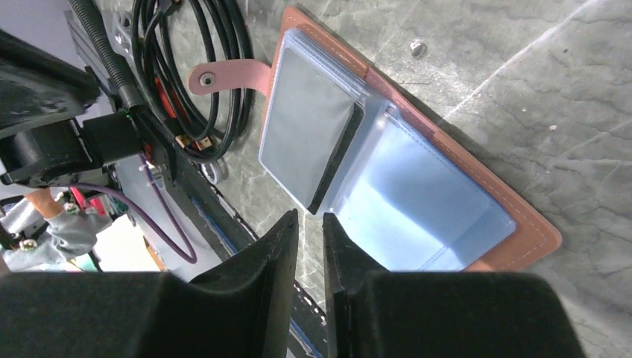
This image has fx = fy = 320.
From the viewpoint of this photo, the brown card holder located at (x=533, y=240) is 115mm away.
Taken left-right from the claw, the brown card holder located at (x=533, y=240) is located 82mm to the right.
